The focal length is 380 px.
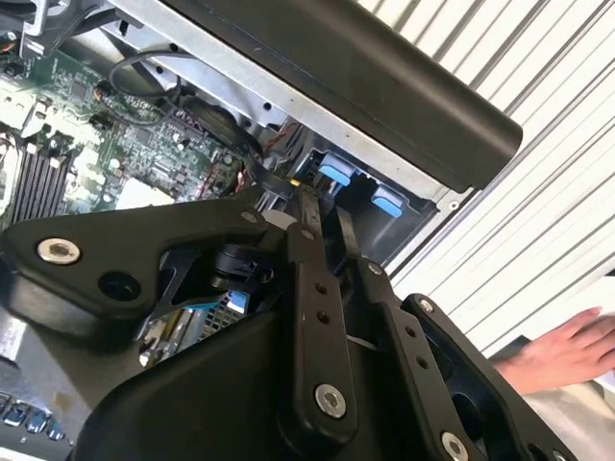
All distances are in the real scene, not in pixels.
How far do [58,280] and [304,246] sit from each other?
0.068 metres

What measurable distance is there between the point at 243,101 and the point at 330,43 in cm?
9.7

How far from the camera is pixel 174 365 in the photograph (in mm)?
66

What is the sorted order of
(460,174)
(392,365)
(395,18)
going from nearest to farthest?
(392,365) → (460,174) → (395,18)

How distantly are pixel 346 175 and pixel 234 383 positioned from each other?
13.2 centimetres

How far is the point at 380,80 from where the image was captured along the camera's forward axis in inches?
6.01

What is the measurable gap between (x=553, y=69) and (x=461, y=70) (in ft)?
0.230

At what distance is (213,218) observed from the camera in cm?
10.2

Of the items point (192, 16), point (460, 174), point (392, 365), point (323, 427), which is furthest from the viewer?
point (460, 174)

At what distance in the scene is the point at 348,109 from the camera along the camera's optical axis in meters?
0.159

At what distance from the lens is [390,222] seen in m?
0.234

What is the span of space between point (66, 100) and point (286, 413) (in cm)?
35.2

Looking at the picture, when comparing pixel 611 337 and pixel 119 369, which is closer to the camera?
pixel 119 369

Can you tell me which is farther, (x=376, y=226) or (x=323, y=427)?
(x=376, y=226)

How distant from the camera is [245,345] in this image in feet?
0.254

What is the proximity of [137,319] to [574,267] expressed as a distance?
1.475 ft

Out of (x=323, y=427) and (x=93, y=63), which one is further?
(x=93, y=63)

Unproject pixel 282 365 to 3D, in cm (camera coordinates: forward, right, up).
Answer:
(7.4, -0.5, -2.7)

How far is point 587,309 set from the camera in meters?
0.547

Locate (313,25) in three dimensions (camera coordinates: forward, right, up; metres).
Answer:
(0.143, 0.003, 0.077)

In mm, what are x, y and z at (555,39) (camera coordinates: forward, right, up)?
(283, 188, 142)

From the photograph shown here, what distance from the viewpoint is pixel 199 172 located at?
1.129 ft

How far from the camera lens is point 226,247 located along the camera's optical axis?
4.17 inches
